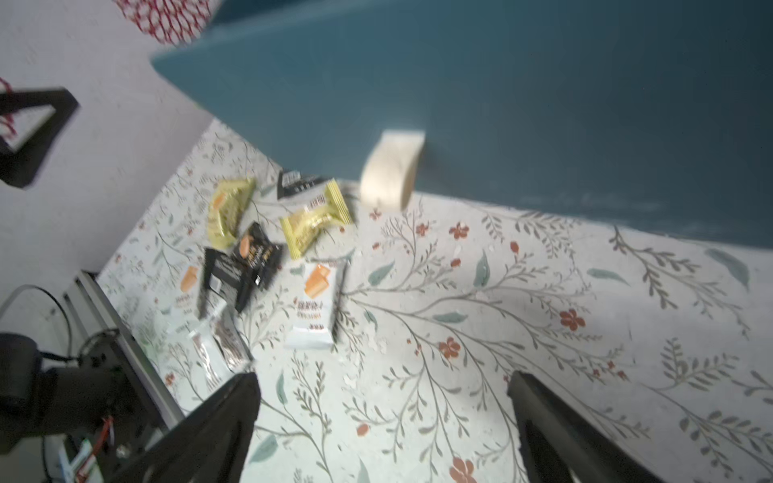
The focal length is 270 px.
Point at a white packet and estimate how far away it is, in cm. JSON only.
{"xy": [312, 316], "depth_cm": 26.0}
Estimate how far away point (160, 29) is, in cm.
52.0
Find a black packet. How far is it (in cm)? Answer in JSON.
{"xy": [256, 252], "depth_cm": 32.0}
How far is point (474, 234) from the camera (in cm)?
24.5
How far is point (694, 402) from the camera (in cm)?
15.4
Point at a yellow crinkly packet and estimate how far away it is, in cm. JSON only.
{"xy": [326, 210], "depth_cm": 29.2}
